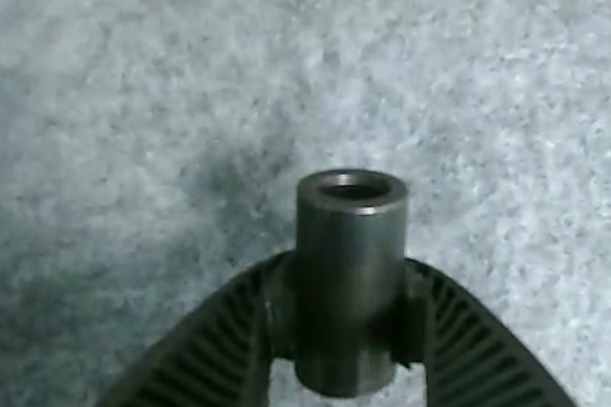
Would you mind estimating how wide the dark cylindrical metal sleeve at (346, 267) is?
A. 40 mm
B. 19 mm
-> B
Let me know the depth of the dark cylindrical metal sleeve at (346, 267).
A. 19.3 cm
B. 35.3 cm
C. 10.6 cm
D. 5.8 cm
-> C
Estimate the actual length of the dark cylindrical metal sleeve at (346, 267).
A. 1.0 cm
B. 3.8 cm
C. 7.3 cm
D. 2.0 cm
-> B
